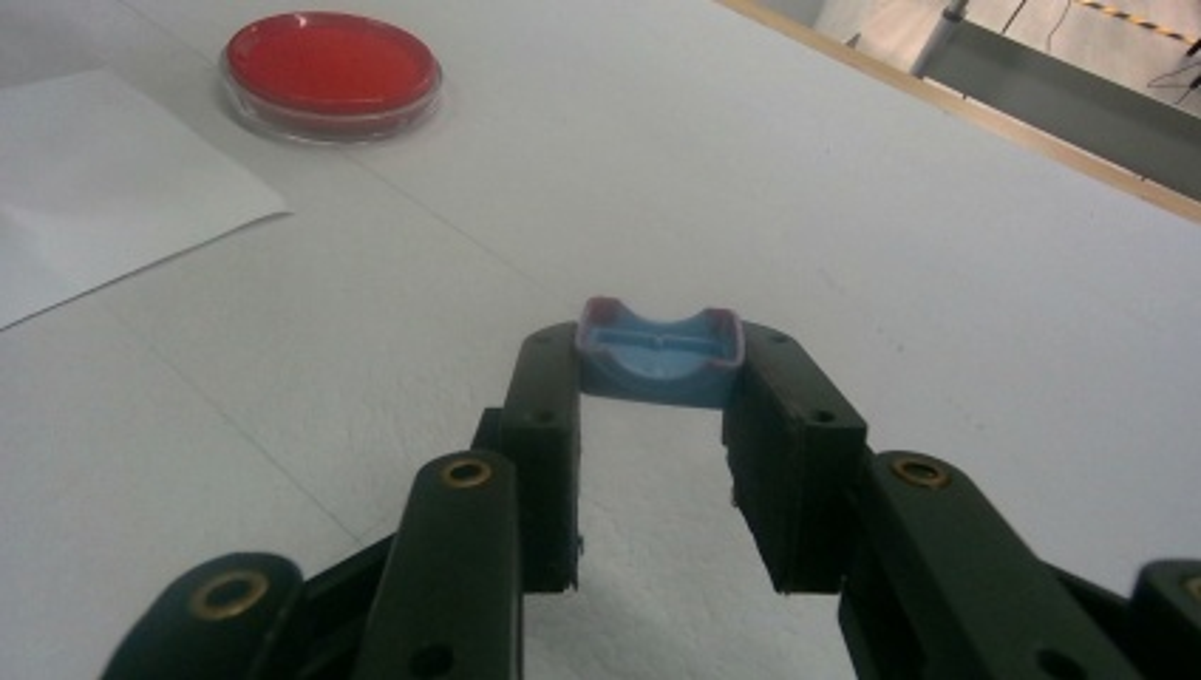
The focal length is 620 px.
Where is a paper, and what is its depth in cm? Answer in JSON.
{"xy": [123, 191], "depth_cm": 18.8}
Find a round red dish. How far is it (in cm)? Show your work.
Location: (332, 75)
Opposite edges: (228, 73), (437, 73)
Size in the image = 437 − 228 = 209 px
True size ≈ 7.3 cm
Distance from the camera = focal length × true size / size in the image = 620 × 7.3 / 209 = 21.7 cm
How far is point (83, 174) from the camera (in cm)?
19.0
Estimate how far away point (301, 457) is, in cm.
14.3
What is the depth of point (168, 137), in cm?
20.9
